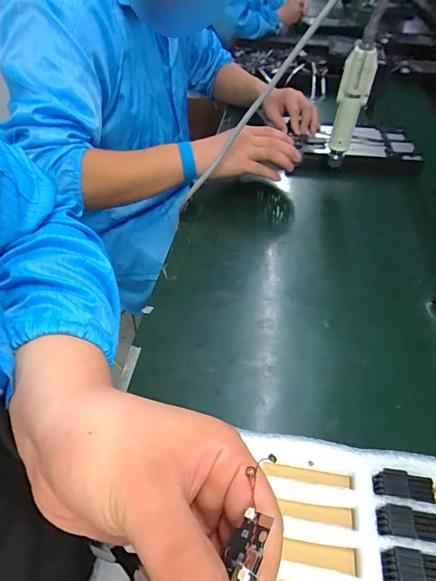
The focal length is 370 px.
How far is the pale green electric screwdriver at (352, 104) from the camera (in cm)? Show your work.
Edges: (365, 49), (339, 152)
True size across the view ≈ 16.6 cm
Size in the image = √((365 − 339)² + (152 − 49)²) = 106 px
Depth = focal length × true size / size in the image = 370 × 16.6 / 106 = 57.9 cm
